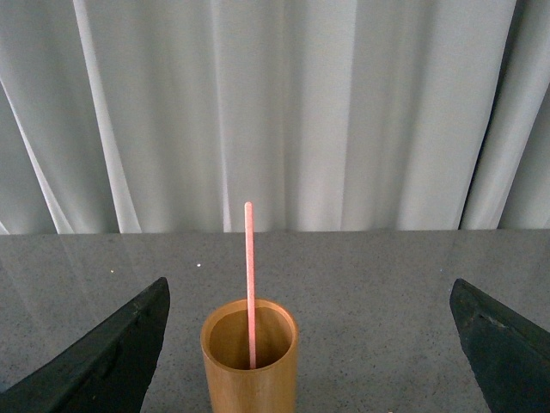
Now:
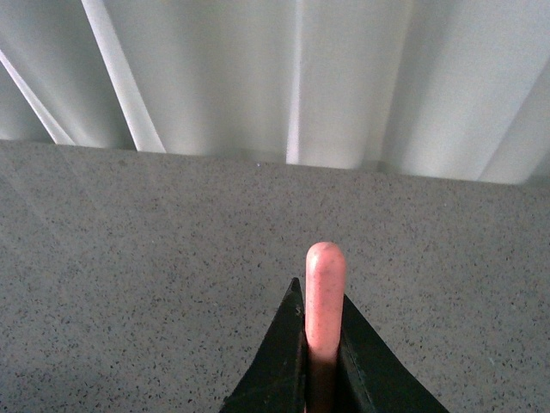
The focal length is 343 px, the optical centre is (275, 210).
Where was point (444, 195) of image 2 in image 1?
[321, 238]
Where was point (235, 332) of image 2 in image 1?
[198, 318]
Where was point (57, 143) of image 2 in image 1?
[59, 233]
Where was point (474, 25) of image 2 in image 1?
[309, 146]
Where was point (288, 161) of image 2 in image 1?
[224, 230]
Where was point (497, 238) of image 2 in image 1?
[349, 256]
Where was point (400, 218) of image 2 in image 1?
[294, 252]
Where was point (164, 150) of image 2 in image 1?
[141, 230]
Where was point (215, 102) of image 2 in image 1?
[176, 196]
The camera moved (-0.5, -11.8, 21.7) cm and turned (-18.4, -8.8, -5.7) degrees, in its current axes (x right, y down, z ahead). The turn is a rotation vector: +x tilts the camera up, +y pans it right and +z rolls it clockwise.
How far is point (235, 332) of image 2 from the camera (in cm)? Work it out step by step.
In image 1: (198, 318)
Lens distortion: small
Corrected for the turn = (198, 318) rotated by (18.4, 8.8, 5.7) degrees = (250, 198)
Parallax in y = 198 − 332 = -134 px
Pixels from centre = 198 − 210 = -12 px
Depth = (focal length × move down − pixels from centre × move ahead) ÷ parallax = (343 × (-11.8) − (-12) × 21.7) ÷ (-134) = (-4047.4 − (-260.4)) ÷ (-134) = -3787 ÷ (-134) = 28.3 cm
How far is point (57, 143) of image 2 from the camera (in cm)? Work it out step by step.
In image 1: (59, 233)
Lens distortion: small
Corrected for the turn = (59, 233) rotated by (18.4, 8.8, 5.7) degrees = (124, 105)
Parallax in x = 124 − 57 = 67 px
Pixels from centre = 124 − 275 = -151 px
Depth = (focal length × move right − pixels from centre × move ahead) ÷ parallax = (343 × (-0.5) − (-151) × 21.7) ÷ 67 = (-171.5 − (-3276.7)) ÷ 67 = 3105.2 ÷ 67 = 46.3 cm
